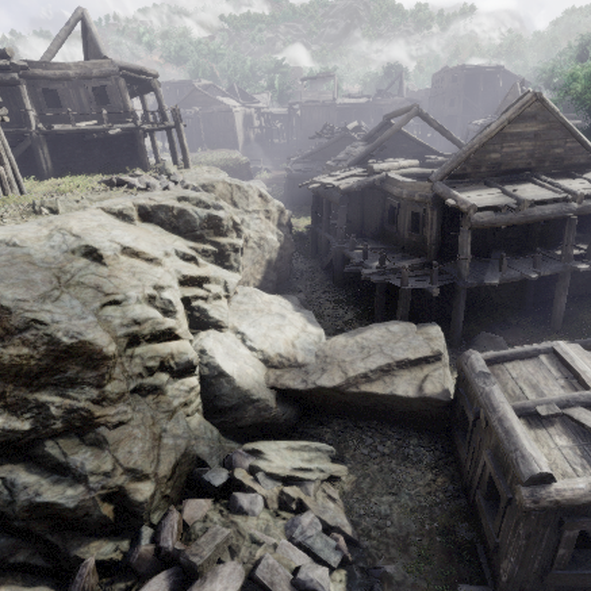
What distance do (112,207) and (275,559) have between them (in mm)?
11102

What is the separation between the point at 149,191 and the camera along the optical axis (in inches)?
670

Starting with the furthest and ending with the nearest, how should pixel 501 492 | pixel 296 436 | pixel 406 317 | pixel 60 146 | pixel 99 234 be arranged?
pixel 60 146 > pixel 406 317 > pixel 296 436 > pixel 99 234 > pixel 501 492

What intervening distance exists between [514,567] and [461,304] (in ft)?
33.0

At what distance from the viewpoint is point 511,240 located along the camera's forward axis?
62.0 feet

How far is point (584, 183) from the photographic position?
17.8 m

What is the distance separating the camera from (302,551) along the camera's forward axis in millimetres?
8708

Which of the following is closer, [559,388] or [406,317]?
[559,388]

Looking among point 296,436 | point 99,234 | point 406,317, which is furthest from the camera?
point 406,317

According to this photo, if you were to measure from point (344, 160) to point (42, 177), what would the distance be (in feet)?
56.3

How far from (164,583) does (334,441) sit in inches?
237

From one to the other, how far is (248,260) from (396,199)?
7.57 meters

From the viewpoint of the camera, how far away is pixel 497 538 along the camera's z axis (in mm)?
8320

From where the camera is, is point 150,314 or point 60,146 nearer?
point 150,314

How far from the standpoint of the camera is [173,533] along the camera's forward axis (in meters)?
8.26

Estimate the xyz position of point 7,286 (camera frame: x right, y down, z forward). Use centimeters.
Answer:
(-557, -17, 833)

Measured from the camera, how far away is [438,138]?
5923cm

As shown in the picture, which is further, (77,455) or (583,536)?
(583,536)

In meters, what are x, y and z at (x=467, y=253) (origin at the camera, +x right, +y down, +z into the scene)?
(6.27, -1.50, 15.95)

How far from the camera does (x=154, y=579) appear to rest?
7.54m

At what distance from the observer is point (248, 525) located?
8896 mm

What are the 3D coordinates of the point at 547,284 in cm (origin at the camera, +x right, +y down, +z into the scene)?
(1169, -46, 2028)

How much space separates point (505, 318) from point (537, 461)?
1253 centimetres
